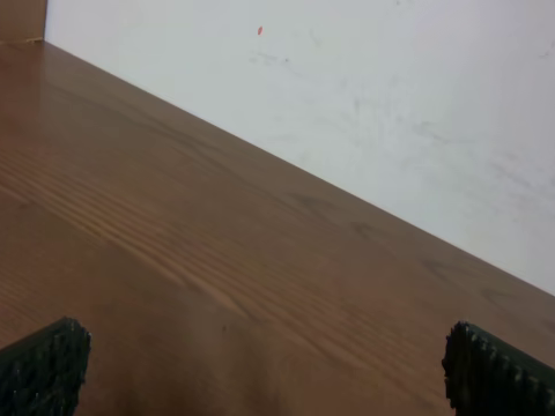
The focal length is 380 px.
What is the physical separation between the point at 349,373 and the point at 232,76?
45.7 centimetres

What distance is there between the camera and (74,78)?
1.828 feet

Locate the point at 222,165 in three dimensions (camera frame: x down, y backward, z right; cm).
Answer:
(-5.9, -52.1, -7.7)

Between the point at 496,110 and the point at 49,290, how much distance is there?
57.0 cm

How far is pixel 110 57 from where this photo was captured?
0.616 meters

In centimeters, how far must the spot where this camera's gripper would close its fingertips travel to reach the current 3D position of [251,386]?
20.2

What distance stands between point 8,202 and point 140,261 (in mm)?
124

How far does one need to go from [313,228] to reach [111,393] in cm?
31.1

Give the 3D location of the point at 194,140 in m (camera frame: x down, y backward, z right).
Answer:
(-0.100, -0.551, -0.122)

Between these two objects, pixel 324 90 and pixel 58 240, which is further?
pixel 324 90

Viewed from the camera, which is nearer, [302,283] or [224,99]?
[302,283]

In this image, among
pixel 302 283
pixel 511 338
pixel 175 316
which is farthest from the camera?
pixel 511 338

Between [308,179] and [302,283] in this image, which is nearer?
[302,283]

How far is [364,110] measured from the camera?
0.562 metres

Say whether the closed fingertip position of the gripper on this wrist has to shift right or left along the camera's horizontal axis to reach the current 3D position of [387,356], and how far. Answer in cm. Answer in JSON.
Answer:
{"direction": "right", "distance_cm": 10.6}

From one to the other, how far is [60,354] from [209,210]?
1.123ft

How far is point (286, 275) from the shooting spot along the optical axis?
388 mm

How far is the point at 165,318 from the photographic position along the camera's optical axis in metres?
0.288

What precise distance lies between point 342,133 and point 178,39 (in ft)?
0.967

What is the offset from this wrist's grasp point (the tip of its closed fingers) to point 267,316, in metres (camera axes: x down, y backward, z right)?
(0.062, -0.238, -0.006)

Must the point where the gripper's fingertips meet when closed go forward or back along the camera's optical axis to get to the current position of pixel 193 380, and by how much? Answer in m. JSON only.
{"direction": "forward", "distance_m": 0.162}

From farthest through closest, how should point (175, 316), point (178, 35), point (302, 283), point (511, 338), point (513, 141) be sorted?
point (178, 35)
point (513, 141)
point (511, 338)
point (302, 283)
point (175, 316)

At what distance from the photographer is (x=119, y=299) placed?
285 mm

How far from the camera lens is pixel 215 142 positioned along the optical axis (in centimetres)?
57.0

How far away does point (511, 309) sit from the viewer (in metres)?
0.521

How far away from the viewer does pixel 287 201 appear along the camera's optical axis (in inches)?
20.14

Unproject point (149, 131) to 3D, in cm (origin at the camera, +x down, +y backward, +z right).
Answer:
(-10.7, -51.9, -17.9)
